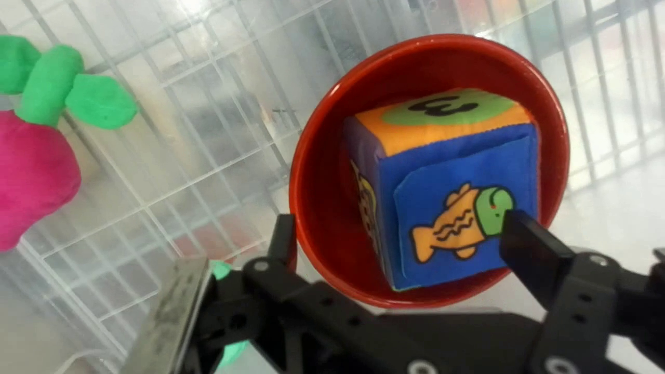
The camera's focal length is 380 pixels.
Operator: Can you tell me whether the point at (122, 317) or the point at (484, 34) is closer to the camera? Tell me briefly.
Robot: The point at (484, 34) is closer.
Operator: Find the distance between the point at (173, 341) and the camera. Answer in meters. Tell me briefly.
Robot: Depth: 0.085 metres.
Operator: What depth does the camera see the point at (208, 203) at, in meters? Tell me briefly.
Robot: Roughly 0.258 metres from the viewpoint.
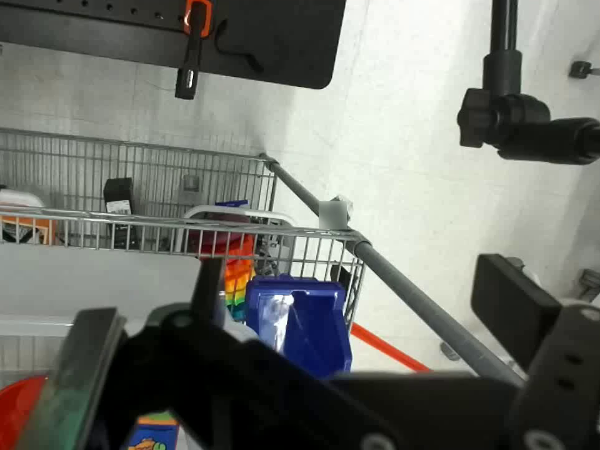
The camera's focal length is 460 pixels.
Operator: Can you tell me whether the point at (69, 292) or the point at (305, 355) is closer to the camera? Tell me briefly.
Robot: The point at (69, 292) is closer.
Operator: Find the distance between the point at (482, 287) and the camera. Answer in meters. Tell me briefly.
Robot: Depth: 0.159 metres.
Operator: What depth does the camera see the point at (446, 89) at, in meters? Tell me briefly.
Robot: Roughly 1.402 metres from the viewpoint.
